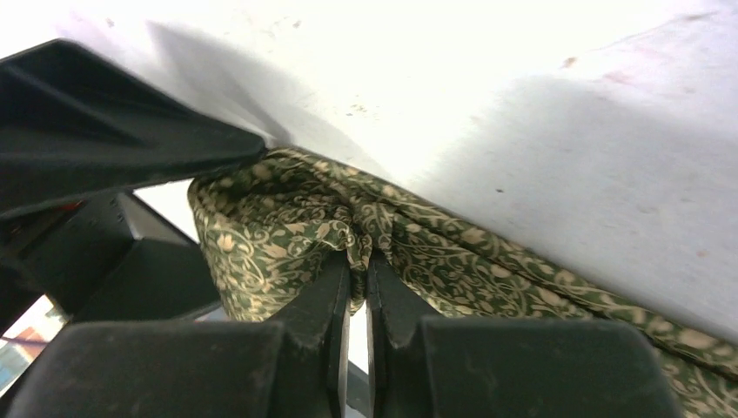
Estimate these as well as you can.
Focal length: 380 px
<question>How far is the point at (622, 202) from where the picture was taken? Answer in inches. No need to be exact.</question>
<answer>about 3 inches</answer>
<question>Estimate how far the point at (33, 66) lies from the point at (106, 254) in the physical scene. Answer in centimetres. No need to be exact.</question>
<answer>about 9 centimetres</answer>
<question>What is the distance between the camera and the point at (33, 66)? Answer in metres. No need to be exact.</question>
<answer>about 0.12 metres</answer>
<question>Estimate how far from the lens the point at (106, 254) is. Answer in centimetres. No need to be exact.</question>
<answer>about 18 centimetres</answer>
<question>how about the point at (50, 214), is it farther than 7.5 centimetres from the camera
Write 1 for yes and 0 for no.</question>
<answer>1</answer>
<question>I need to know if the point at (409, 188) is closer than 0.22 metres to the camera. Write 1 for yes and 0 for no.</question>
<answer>1</answer>
